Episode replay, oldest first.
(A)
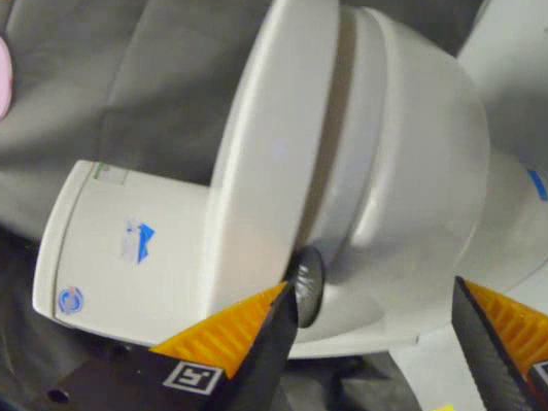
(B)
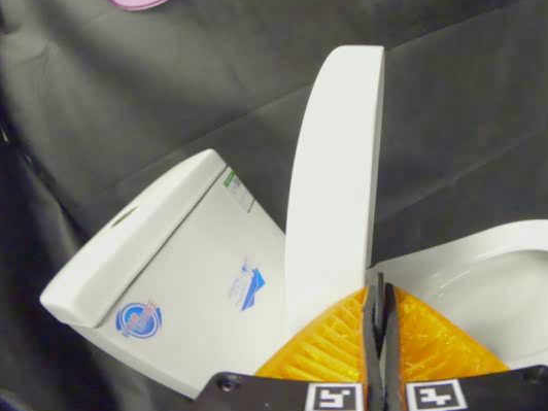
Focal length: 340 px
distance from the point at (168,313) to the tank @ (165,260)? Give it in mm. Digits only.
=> 62
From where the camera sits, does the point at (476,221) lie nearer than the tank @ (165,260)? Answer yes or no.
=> No.
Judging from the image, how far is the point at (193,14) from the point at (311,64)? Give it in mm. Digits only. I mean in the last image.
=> 264
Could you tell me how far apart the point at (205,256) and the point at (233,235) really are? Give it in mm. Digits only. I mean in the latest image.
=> 66
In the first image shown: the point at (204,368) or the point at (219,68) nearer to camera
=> point at (204,368)
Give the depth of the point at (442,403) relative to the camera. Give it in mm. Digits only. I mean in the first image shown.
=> 435
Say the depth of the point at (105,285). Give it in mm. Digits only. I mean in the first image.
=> 448
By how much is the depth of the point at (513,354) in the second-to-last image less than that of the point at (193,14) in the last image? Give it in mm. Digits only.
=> 459
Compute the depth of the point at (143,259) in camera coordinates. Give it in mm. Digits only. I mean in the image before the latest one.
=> 492
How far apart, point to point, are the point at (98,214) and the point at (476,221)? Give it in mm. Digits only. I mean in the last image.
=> 907
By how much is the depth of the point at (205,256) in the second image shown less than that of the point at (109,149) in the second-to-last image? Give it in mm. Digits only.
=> 347
